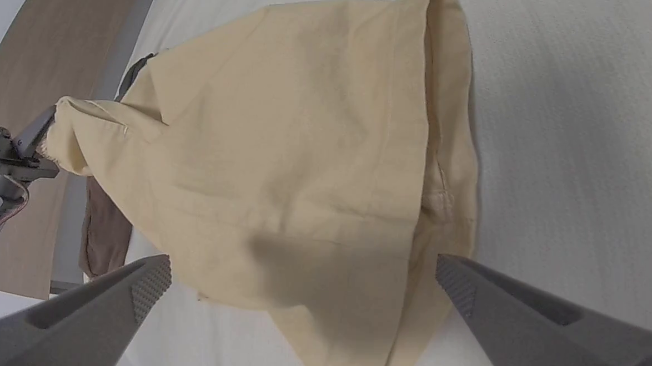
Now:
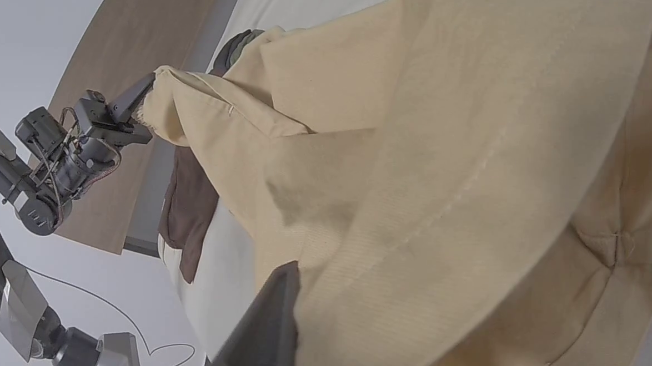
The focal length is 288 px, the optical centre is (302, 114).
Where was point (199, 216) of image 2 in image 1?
[115, 244]
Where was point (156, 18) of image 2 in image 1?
[61, 47]
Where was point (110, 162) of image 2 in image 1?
[19, 199]
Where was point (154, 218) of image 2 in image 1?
[74, 255]
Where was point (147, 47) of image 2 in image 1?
[53, 78]
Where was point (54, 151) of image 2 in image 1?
out of view
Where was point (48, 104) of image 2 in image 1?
out of view
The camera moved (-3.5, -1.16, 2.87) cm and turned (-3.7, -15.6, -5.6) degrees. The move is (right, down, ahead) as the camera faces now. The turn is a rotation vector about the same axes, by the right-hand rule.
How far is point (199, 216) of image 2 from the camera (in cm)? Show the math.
Same point in image 1: (115, 244)
Lens distortion: too large to triangulate
Depth ≈ 48.1 cm
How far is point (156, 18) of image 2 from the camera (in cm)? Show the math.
Same point in image 1: (61, 47)
Lens distortion: too large to triangulate
Depth ≈ 100.4 cm
